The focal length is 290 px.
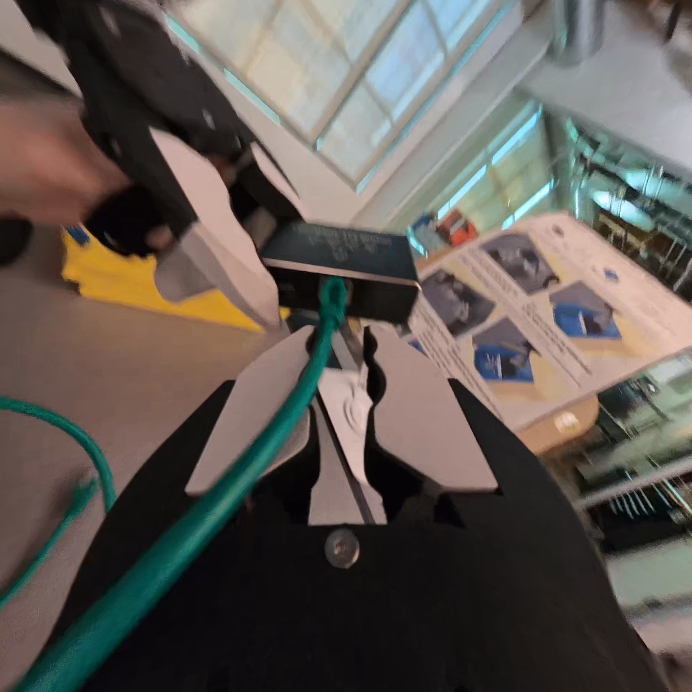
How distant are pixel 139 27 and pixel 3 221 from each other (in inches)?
13.55

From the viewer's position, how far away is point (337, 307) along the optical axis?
13.2 cm

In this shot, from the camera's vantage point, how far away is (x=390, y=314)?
5.93 inches

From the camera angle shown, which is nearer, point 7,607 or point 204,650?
point 204,650

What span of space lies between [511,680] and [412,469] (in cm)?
3.3

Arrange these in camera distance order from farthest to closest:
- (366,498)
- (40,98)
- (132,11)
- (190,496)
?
(40,98) > (366,498) > (132,11) > (190,496)

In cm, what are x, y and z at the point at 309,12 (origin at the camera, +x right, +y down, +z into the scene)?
(-26.8, -241.7, 210.4)

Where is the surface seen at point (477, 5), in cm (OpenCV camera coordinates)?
(112.1, -291.2, 248.4)

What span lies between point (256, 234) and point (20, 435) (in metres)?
0.257

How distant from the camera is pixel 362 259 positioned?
151mm

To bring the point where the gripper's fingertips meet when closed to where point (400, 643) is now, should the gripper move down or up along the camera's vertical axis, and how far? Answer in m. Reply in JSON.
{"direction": "down", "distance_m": 0.048}

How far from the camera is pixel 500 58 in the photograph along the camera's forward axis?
107.09 inches

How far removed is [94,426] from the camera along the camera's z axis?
0.276 metres

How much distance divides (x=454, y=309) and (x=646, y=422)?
688.8cm

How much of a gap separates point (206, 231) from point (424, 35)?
11.857 ft

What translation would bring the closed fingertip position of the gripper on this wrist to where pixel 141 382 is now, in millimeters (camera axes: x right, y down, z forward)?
(-232, 49, 186)

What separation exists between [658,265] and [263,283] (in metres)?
7.006

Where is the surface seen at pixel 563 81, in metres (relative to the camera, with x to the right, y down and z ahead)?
(1.847, -2.239, 2.462)

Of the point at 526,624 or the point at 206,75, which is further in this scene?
the point at 206,75

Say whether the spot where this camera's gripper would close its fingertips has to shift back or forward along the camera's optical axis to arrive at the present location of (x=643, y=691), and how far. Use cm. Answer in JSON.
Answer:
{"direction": "back", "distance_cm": 10.6}

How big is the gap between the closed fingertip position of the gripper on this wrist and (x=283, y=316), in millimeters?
399

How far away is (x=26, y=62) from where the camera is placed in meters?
1.724

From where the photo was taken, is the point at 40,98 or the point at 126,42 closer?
the point at 126,42

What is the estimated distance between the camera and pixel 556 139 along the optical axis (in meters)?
3.753

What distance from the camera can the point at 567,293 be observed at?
0.410 m

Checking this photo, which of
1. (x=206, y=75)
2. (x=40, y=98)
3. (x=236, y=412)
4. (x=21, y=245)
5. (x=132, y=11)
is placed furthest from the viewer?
(x=40, y=98)

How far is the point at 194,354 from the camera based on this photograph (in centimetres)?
40.5
